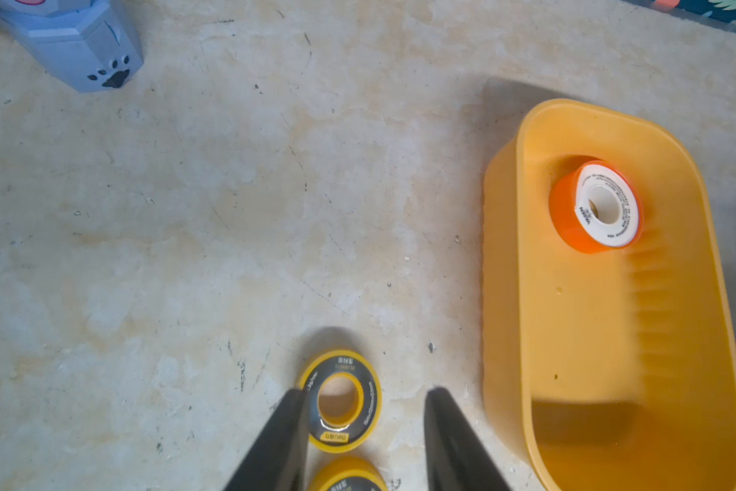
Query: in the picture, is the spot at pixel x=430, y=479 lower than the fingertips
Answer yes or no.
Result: Yes.
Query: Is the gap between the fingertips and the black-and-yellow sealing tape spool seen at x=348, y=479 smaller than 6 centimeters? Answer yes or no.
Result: No
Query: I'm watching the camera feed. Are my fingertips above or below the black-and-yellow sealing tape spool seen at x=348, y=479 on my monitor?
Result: Above.
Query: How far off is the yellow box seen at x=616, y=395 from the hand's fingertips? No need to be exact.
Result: Roughly 27 centimeters.
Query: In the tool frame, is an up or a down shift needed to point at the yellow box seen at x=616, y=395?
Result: Down.
